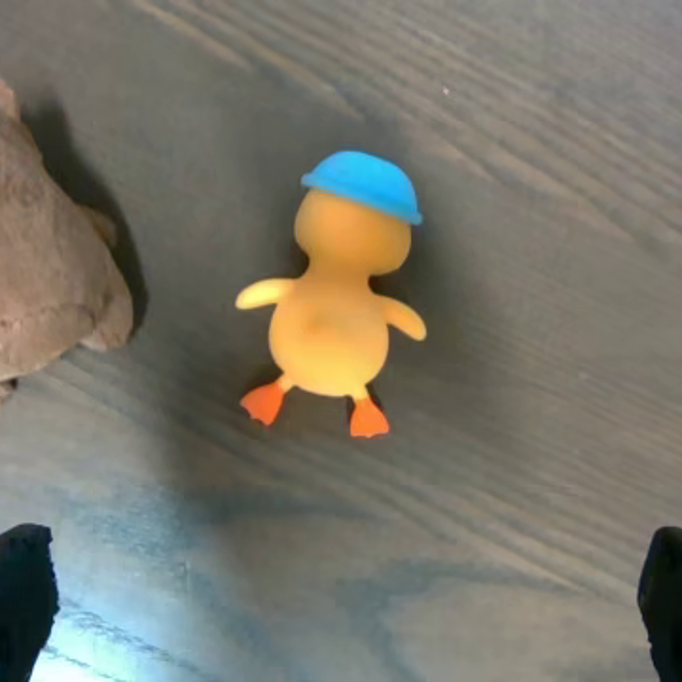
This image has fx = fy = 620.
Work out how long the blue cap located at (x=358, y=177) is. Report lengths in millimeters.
42 millimeters, roughly.
